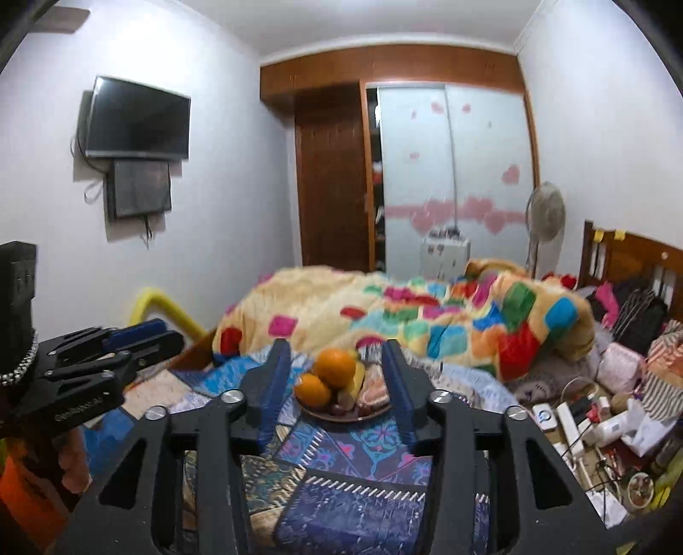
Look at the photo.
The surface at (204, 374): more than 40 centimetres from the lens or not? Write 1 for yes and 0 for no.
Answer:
1
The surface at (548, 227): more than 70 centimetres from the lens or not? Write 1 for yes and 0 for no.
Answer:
1
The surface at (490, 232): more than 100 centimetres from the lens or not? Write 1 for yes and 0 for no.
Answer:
1
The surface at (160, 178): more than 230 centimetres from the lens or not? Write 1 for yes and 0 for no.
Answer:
0
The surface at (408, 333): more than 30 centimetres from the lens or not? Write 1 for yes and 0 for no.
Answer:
1
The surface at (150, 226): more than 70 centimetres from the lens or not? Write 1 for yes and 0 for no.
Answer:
1
